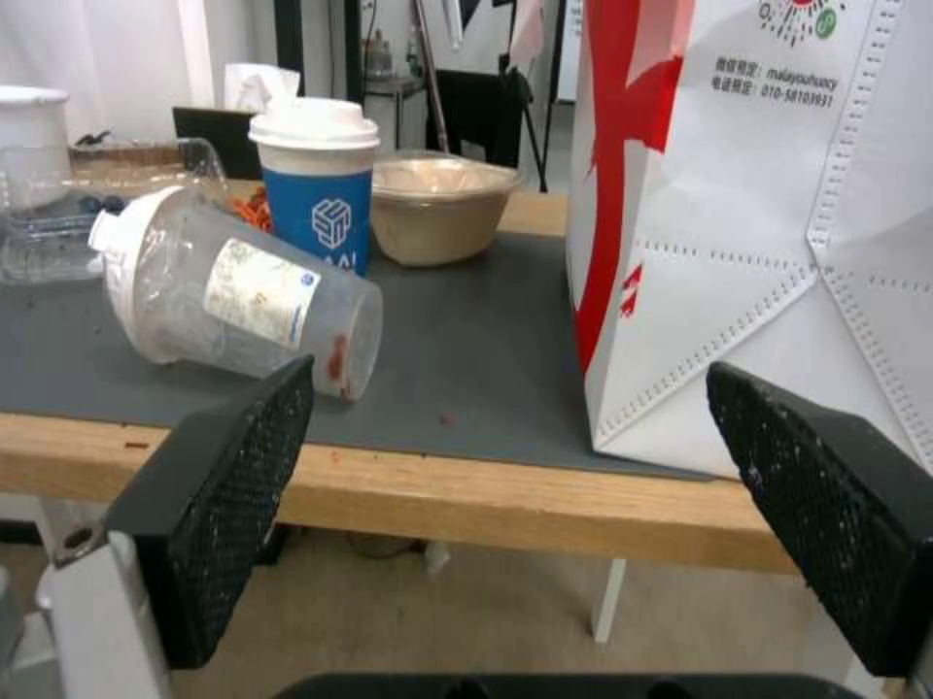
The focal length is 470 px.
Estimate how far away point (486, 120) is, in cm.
266.1
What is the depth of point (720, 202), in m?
0.21
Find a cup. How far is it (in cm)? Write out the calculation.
Position in the image: (316, 144)
Edges: (263, 180), (372, 189)
Span in pixels = √((372 − 263)² + (189 − 180)²) = 109 px
True span ≈ 7.4 cm
Depth = focal length × true span ÷ span in pixels = 470 × 7.4 ÷ 109 = 31.9 cm
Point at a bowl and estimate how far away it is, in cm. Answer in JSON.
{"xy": [438, 202], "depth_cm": 44.8}
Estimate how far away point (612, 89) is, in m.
0.27
